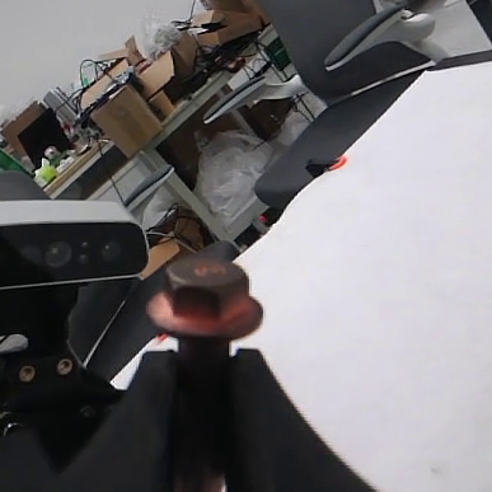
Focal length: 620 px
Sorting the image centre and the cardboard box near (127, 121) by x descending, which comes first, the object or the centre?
The centre
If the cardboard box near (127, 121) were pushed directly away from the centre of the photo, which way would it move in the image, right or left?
Left
